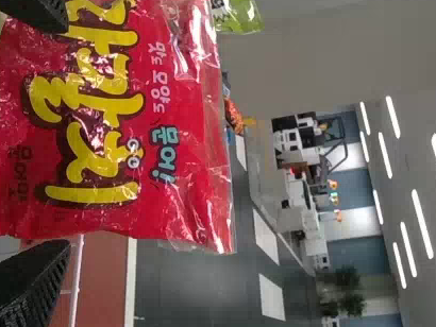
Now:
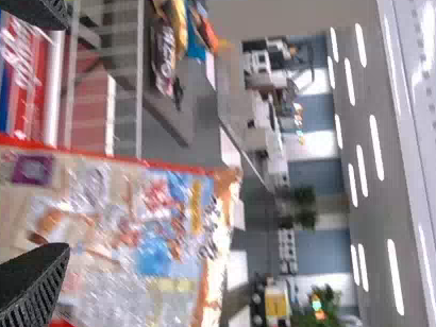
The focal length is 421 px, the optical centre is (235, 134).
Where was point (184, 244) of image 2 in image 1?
out of view
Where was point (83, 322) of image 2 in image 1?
out of view
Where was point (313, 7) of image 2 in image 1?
[342, 78]
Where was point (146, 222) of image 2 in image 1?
out of view
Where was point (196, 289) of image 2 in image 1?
out of view
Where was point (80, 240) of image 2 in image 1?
out of view
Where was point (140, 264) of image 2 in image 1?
out of view
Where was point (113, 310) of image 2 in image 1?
out of view
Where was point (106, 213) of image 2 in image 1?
out of view
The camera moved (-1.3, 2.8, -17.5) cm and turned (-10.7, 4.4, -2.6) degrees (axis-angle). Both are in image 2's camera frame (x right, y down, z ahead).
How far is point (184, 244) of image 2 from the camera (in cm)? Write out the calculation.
Match in image 1: out of view, so can't triangulate
Depth ≈ 33.6 cm
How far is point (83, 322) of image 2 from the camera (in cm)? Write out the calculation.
Match in image 1: out of view, so can't triangulate
Depth ≈ 30.9 cm
